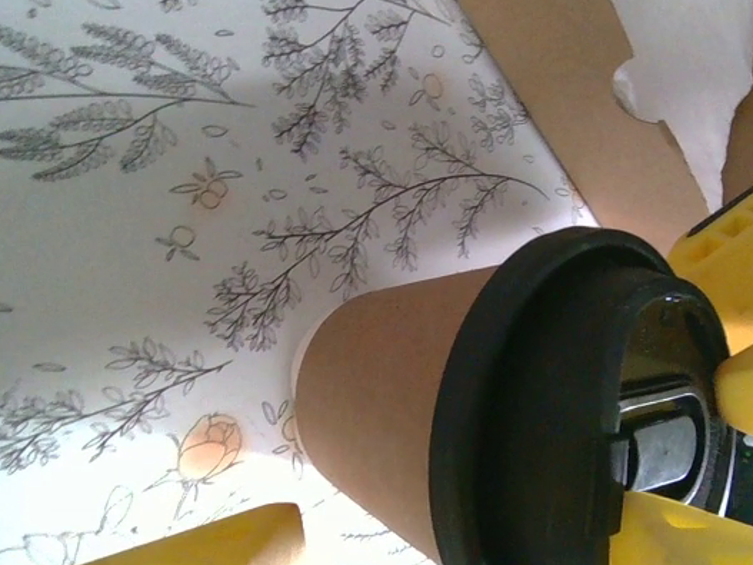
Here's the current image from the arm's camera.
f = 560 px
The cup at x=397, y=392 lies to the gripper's left.
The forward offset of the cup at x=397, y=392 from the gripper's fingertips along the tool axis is 27 millimetres.
